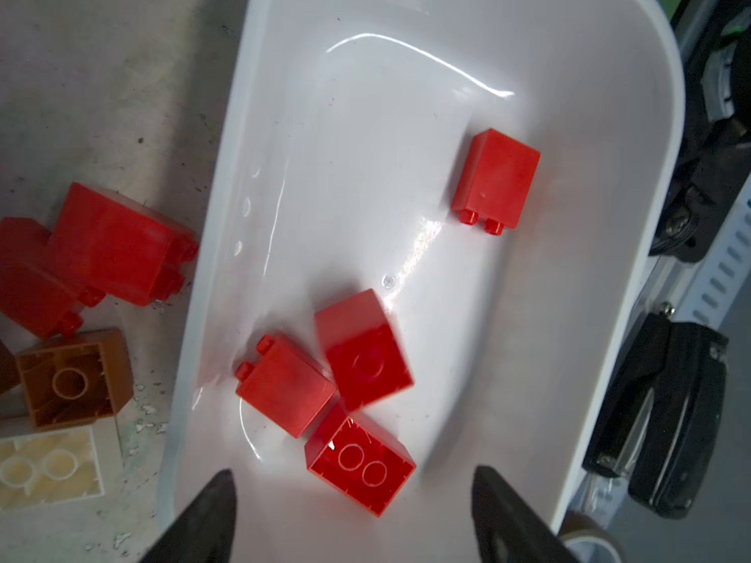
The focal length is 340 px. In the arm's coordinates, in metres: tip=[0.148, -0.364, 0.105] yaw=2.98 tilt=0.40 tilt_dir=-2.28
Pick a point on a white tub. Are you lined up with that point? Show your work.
White tub: at (661, 110)
Where the gripper would land: (324, 373)
Gap right in the image ≈ 0.126 m
Gap up in the image ≈ 0.105 m
Image right, in the arm's axes = (cos(yaw), sin(yaw)) = (cos(2.98), sin(2.98)) = (-0.987, 0.161)
Image up, in the arm's axes = (-sin(yaw), cos(yaw)) = (-0.161, -0.987)
Move = gap right × image right + gap up × image up = 0.126 × (-0.987, 0.161) + 0.105 × (-0.161, -0.987) = (-0.141, -0.083) m
New position = tip + move = (0.148, -0.364) + (-0.141, -0.083) = (0.007, -0.447) m
Distance to move = √((-0.141)² + (-0.083)²) = 0.164 m
Lined up (within 0.02 m)? 0.164 ≥ 0.02, so no
